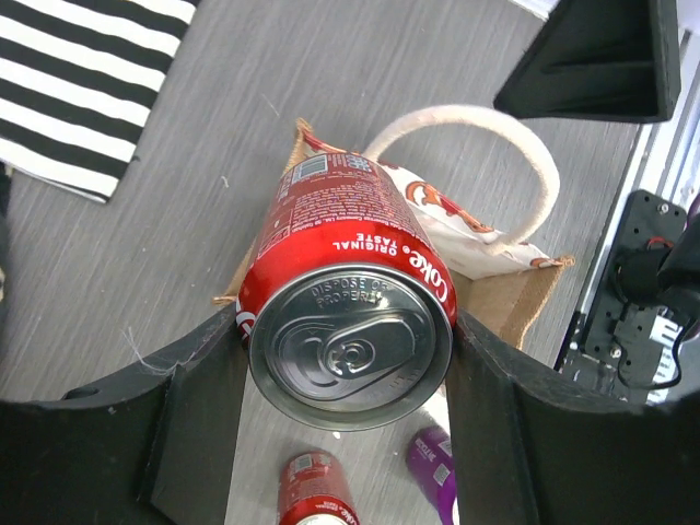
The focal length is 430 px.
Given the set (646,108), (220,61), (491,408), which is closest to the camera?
(491,408)

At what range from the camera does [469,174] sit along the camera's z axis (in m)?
0.461

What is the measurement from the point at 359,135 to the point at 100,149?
25.3 cm

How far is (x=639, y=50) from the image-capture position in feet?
0.507

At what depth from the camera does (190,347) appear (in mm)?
101

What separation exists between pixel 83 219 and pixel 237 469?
0.922ft

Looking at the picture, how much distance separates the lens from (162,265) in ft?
1.350

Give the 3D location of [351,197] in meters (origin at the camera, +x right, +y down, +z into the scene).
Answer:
(0.001, -0.021, 0.132)

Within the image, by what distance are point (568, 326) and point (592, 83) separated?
35.3 cm

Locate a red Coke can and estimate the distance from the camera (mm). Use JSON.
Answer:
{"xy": [350, 317], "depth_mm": 109}

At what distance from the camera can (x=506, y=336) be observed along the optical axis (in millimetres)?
307

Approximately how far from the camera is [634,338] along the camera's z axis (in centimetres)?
46.5

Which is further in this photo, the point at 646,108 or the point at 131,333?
the point at 131,333

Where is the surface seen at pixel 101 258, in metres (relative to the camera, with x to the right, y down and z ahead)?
(-0.236, -0.006, 0.404)

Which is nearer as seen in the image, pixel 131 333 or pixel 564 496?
pixel 564 496

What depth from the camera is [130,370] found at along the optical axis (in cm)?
8.8

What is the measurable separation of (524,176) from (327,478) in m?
0.365

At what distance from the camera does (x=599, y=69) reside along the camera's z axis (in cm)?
16.6
